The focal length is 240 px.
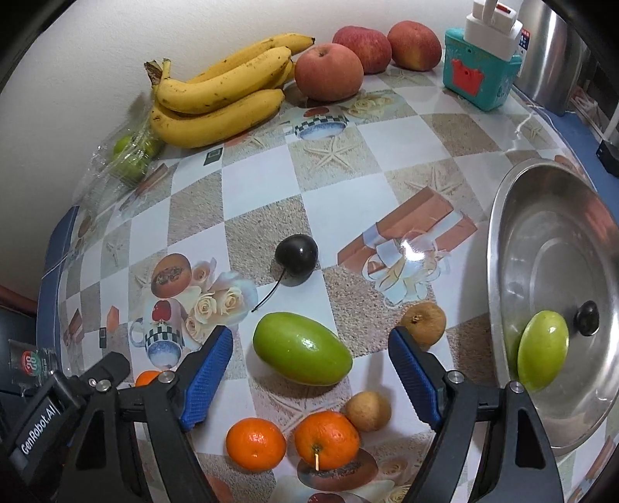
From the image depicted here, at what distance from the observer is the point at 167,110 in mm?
200

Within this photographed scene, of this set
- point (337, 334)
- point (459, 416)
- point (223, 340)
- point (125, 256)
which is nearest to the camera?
point (459, 416)

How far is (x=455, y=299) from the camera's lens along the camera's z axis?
132 mm

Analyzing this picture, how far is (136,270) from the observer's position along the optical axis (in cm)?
20.0

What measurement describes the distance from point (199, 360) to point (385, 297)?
112 mm

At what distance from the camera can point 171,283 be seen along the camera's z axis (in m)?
0.184

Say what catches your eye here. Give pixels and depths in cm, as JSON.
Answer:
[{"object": "green fruit", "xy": [302, 348], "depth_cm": 11.4}]

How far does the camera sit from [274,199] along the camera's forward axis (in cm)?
18.1

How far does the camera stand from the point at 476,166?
153 mm

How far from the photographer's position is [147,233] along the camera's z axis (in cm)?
20.9

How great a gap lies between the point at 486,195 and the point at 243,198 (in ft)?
0.661

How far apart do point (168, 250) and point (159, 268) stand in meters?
0.019

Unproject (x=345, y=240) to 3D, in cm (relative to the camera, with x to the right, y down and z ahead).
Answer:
(2.5, -1.7, 15.9)

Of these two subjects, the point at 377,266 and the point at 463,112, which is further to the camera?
the point at 463,112

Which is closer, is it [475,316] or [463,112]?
[475,316]

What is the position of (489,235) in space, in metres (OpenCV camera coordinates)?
(0.105, -0.018, 0.107)

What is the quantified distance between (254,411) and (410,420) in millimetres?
103

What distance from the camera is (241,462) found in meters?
0.099
